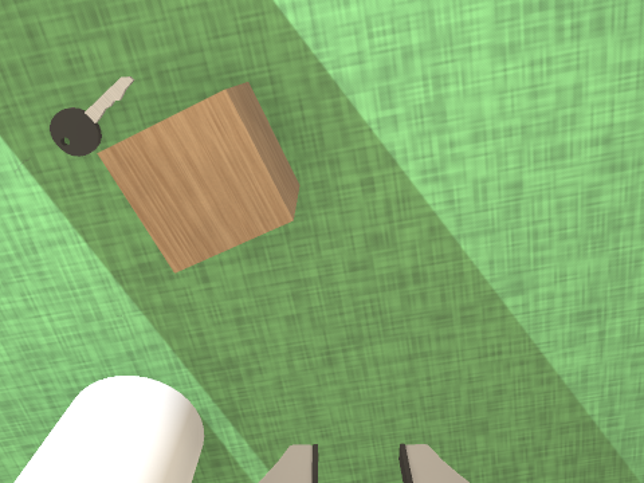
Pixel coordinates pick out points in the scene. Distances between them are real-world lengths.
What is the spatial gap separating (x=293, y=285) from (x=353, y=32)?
0.125 metres

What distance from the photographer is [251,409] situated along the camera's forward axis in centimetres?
27.7

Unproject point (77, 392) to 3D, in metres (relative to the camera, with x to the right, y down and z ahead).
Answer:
(-0.140, 0.087, 0.272)

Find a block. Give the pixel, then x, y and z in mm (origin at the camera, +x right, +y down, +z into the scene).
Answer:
[205, 177], at (-42, -23, 172)

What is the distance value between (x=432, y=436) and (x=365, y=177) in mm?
168

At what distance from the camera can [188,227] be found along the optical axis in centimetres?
17.9

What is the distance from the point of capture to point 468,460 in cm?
29.2

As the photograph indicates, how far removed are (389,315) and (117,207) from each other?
0.492ft

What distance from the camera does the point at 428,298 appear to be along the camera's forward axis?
0.249m

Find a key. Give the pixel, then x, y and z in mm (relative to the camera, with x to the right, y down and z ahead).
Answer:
[85, 122], at (-106, -54, 213)

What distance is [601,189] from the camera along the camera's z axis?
227 millimetres

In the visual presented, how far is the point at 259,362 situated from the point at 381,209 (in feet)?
0.365

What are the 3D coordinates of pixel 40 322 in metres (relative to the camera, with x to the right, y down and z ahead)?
(-0.151, 0.044, 0.255)

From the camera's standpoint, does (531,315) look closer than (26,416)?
Yes

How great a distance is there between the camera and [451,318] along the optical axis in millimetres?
254

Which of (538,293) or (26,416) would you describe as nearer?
(538,293)

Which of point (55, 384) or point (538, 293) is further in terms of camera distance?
point (55, 384)

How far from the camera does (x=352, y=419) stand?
280 millimetres

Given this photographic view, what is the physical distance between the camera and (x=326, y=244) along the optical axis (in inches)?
9.38
